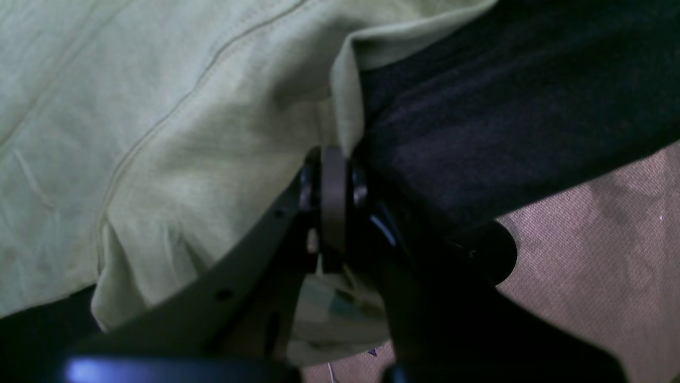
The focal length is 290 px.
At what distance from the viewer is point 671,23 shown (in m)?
0.080
